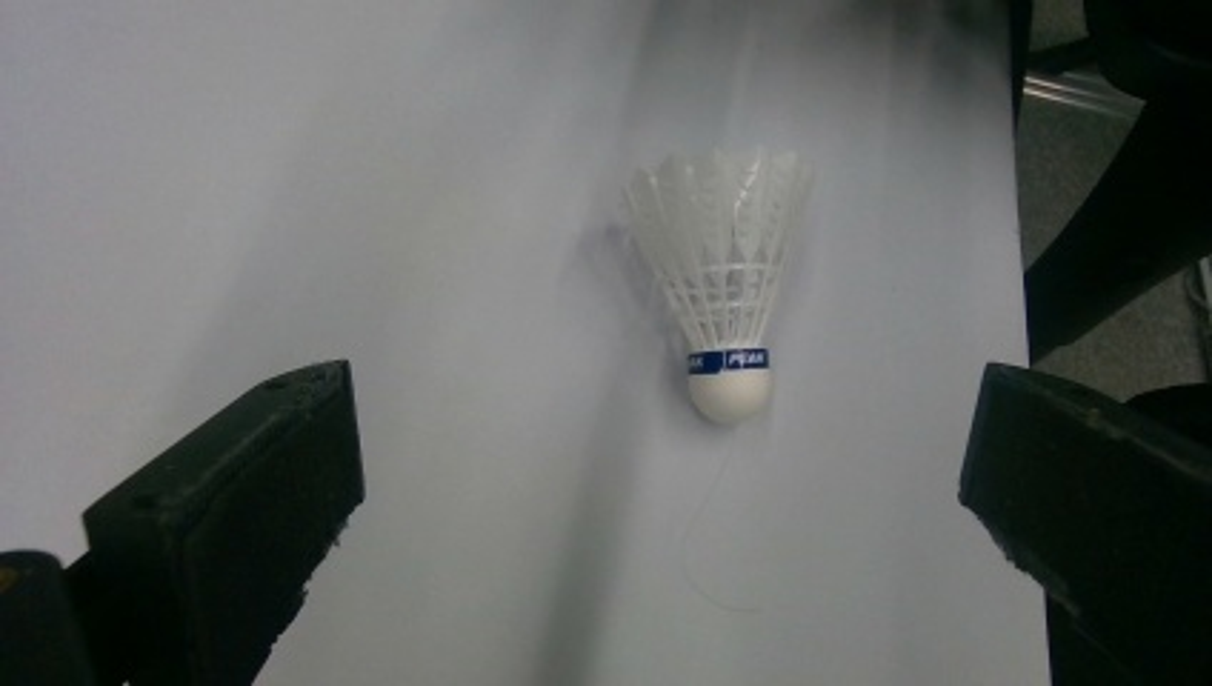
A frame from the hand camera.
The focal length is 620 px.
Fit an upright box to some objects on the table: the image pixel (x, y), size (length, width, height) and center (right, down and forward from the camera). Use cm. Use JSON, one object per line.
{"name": "white shuttlecock", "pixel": [713, 230], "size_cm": [6.8, 5.1, 5.6], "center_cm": [2.9, -1.4, 19.2]}

